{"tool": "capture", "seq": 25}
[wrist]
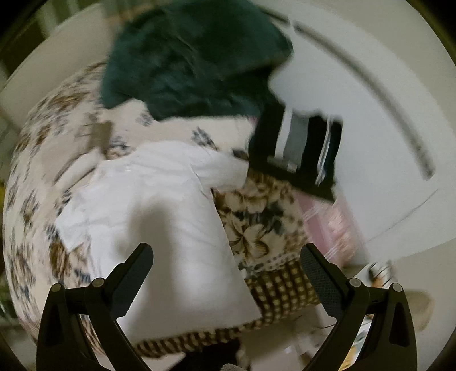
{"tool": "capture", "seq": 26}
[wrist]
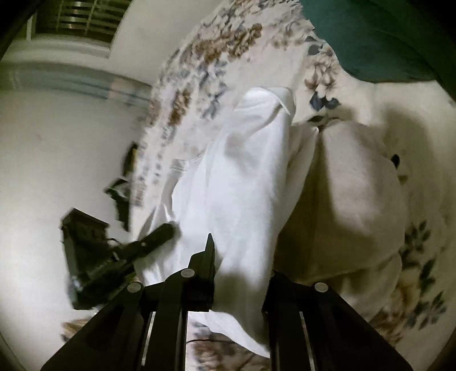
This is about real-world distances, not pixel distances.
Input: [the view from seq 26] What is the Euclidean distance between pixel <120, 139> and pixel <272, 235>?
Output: 199.8 centimetres
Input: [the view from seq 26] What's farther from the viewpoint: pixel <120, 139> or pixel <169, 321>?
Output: Pixel <120, 139> is the more distant one.
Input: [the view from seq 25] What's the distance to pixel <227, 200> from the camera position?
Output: Its depth is about 47.3 centimetres.
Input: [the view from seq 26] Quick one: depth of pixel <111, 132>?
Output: About 149.4 centimetres.
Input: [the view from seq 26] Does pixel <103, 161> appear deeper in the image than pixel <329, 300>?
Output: Yes.
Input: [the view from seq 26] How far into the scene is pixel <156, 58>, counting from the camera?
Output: It's roughly 93.0 centimetres from the lens.
